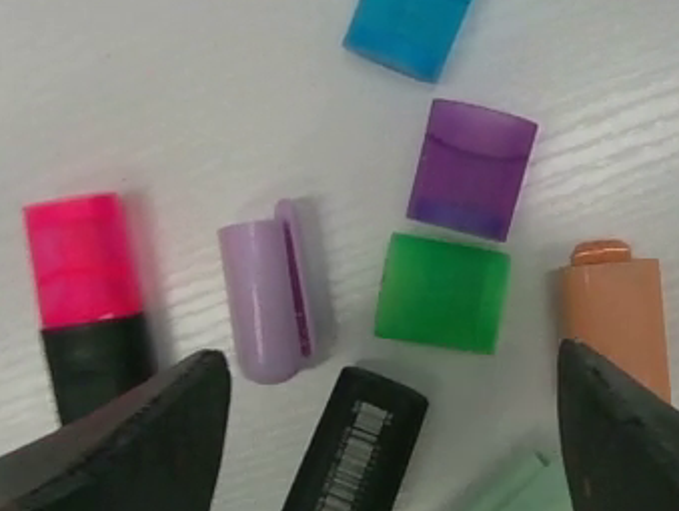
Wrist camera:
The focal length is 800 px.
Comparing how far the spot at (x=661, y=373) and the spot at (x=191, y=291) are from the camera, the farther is the spot at (x=191, y=291).
